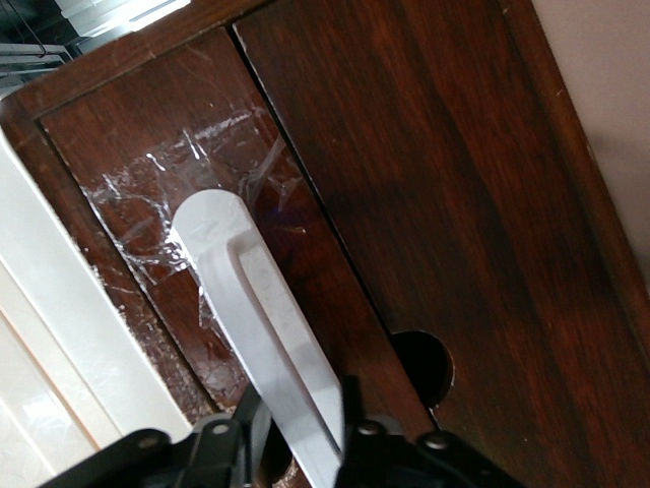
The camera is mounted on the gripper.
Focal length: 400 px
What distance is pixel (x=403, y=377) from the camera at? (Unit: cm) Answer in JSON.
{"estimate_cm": 17.9}
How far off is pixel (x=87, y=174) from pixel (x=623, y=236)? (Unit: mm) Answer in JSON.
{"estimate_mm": 229}
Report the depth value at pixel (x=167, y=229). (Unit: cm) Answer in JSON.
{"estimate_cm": 15.6}
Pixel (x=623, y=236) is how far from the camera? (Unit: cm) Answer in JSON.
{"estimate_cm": 17.8}
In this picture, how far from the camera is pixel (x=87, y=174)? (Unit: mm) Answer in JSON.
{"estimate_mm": 150}
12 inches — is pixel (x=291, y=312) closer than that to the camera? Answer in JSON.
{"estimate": true}
